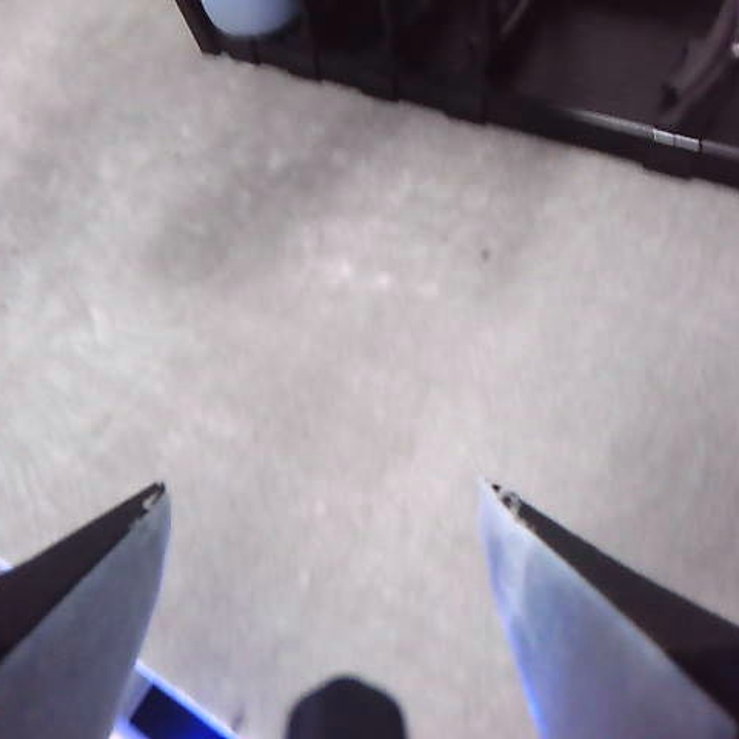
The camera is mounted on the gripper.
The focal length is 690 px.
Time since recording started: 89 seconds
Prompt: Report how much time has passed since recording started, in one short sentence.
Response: 89 seconds have passed since recording started.

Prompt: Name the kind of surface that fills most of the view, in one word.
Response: Carpet

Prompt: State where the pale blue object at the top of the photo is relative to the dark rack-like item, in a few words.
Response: In its left end

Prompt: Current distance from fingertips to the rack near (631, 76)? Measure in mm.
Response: About 350 mm from the rack near (631, 76).

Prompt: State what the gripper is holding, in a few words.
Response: Nothing; its jaws are open

